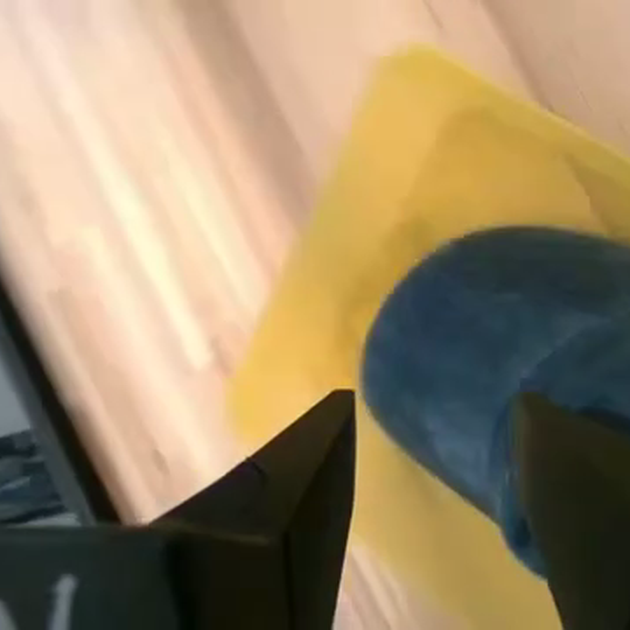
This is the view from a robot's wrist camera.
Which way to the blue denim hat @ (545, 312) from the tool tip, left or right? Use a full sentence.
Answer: Horizontally, the blue denim hat @ (545, 312) is offset from the gripper to the right.
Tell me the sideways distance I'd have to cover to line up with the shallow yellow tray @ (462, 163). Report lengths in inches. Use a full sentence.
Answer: The off-center distance of the shallow yellow tray @ (462, 163) from the gripper centerline is 1.0 in to the right.
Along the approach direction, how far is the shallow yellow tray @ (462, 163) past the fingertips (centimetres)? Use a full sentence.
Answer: Looking down the gripper's axis, the fingertips are behind the shallow yellow tray @ (462, 163) by 17.6 cm.
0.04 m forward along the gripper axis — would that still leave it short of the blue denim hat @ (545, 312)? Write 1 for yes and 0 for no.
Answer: 1
